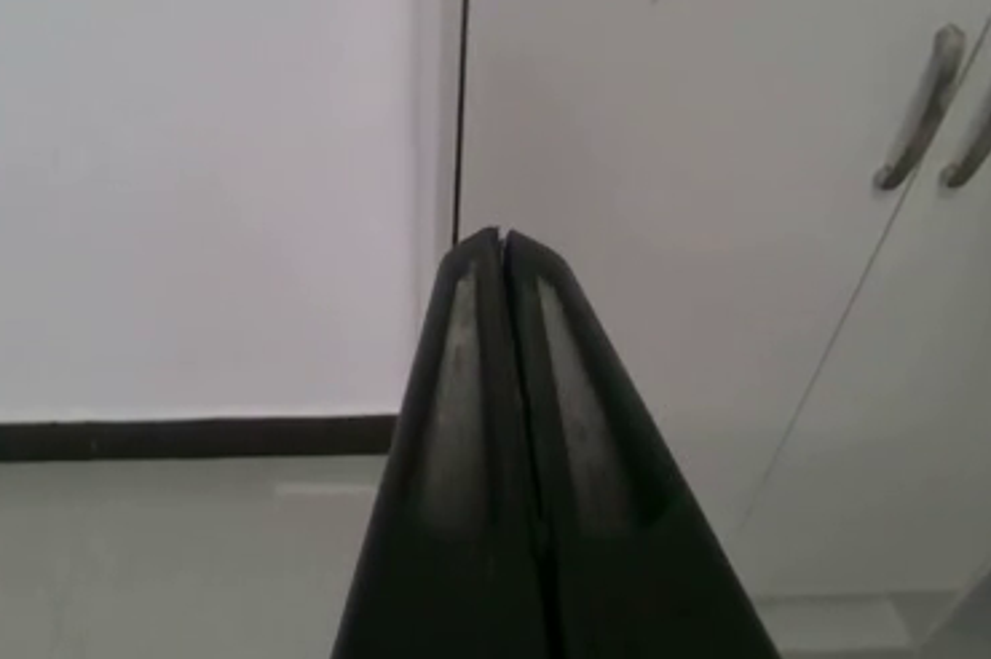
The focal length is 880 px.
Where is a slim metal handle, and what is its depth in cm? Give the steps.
Pixel: (949, 41)
Edge pixels: (891, 188), (960, 30)
Size in the image = √((960 - 891)² + (188 - 30)²) = 172 px
Physical size ≈ 6.7 cm
Depth = focal length × physical size / size in the image = 880 × 6.7 / 172 = 34.3 cm
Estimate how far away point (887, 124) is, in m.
0.354
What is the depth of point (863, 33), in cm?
32.5
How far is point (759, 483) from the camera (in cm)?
53.8
